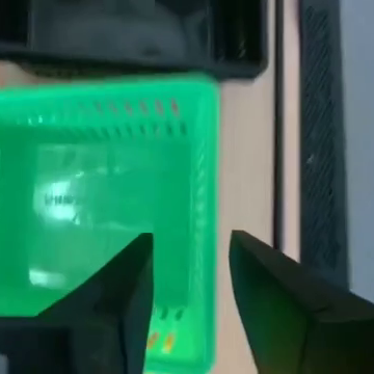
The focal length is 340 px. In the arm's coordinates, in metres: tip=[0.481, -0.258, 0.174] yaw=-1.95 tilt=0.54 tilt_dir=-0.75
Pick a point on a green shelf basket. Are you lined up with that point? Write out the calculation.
Green shelf basket: pixel (47, 208)
Going straight down, the gripper lands at: (126, 240)
Offset right in the image ≈ -0.060 m
Offset up in the image ≈ 0.021 m
Image right, in the arm's axes = (cos(yaw), sin(yaw)) = (cos(-1.95), sin(-1.95)) = (-0.370, -0.929)
Image up, in the arm's axes = (-sin(yaw), cos(yaw)) = (0.929, -0.370)
Move = offset right * image right + offset up * image up = -0.060 * (-0.370, -0.929) + 0.021 * (0.929, -0.370) = (0.042, 0.048) m
Target = tip + move = (0.481, -0.258) + (0.042, 0.048) = (0.523, -0.210) m
Length of the move = sqrt(0.042^2 + 0.048^2) = 0.064 m
Lined up (within 0.02 m)? 0.064 >= 0.02, so no
